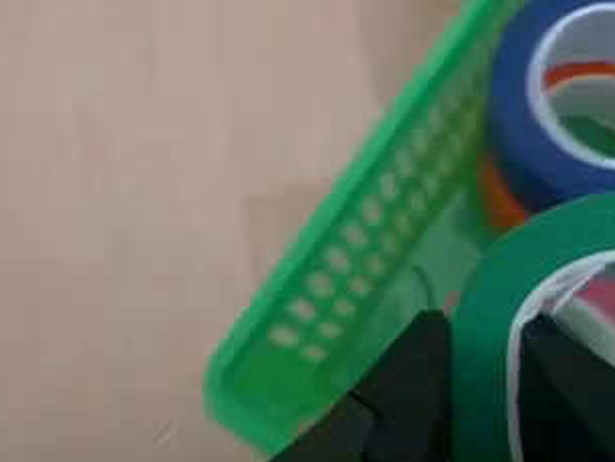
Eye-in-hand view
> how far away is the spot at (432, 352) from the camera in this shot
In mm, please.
86
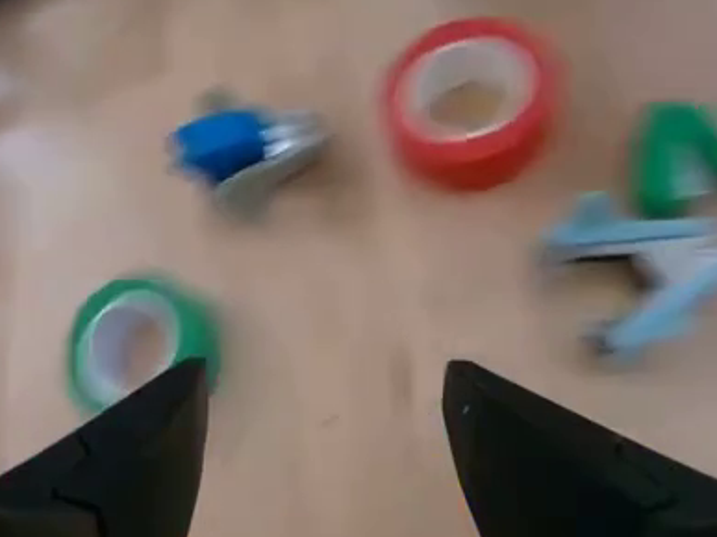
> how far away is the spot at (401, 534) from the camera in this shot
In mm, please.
203
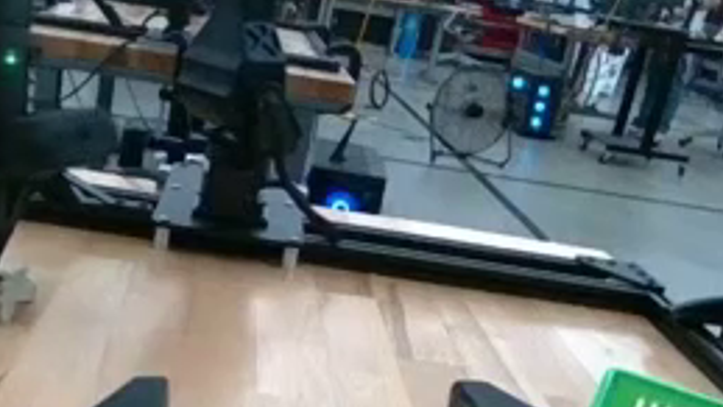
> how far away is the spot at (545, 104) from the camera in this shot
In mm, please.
5109
